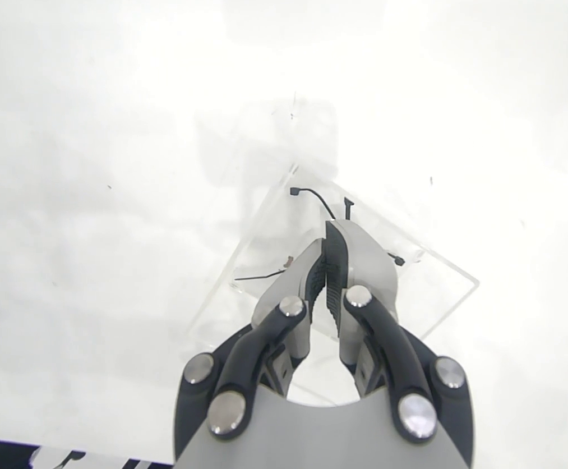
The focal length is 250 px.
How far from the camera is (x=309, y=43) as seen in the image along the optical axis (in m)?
0.108

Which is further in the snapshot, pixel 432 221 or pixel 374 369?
pixel 432 221

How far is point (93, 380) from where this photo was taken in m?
0.196

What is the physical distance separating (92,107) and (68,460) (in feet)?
5.866

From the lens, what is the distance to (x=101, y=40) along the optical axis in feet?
0.401

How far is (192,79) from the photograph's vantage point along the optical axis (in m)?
0.121

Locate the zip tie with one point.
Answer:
[319,198]

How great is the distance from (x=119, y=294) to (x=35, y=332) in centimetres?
6.7

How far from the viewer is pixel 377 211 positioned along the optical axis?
0.419 feet

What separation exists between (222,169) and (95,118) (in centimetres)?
6.1

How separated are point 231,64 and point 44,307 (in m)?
0.181

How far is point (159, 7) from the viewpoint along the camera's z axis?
0.114 metres

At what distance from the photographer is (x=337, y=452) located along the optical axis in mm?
52

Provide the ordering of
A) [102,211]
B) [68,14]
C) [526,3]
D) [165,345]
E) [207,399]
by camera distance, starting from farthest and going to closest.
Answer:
[165,345] → [102,211] → [68,14] → [526,3] → [207,399]

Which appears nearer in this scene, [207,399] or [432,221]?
[207,399]

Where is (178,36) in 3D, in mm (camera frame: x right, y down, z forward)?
(-43, -84, 116)

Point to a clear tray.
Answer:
(451,279)

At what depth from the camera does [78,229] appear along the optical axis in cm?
15.6

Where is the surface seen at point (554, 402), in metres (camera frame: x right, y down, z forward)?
(0.201, 0.125, 0.153)
